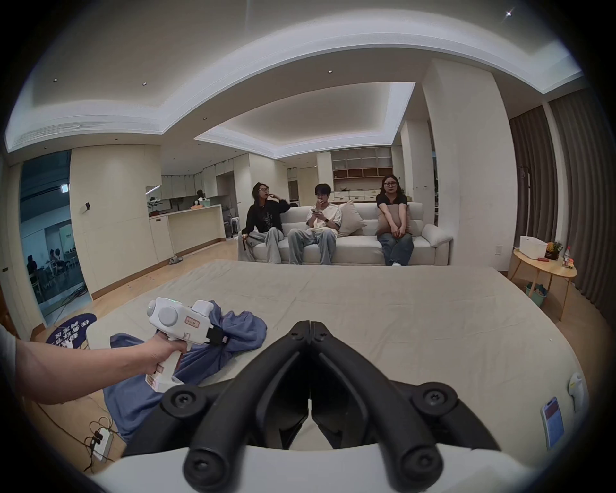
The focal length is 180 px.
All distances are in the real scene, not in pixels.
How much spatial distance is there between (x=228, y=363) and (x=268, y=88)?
103.84 inches

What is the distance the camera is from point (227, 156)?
4550 millimetres

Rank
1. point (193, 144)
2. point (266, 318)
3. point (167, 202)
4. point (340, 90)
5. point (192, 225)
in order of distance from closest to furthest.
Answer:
point (266, 318)
point (340, 90)
point (193, 144)
point (192, 225)
point (167, 202)

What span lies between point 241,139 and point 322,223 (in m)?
3.54

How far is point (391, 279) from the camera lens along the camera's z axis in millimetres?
804

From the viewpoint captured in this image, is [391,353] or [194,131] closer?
[391,353]

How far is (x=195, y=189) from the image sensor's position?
227.56 inches

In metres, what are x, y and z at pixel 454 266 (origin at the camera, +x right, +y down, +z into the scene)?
(0.832, 0.113, 0.812)

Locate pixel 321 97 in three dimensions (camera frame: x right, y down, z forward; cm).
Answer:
(24.6, -258.9, 248.1)

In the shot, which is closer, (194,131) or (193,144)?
(194,131)

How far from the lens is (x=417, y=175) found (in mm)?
2964

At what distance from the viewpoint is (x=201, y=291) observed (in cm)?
83.4

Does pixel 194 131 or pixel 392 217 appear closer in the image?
pixel 392 217

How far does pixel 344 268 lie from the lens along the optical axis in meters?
1.02

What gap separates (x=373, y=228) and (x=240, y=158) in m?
4.43

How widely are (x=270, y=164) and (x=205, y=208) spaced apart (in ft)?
9.62

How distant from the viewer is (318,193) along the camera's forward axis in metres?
2.28

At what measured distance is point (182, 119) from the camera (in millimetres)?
1853

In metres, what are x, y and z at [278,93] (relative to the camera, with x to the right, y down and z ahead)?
(-0.395, -2.034, 1.847)

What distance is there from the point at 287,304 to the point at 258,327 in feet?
0.59

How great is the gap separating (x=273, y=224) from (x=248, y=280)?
5.008 feet

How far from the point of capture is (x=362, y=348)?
1.420 feet

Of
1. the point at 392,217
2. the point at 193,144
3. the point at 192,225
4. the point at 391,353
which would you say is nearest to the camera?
the point at 391,353
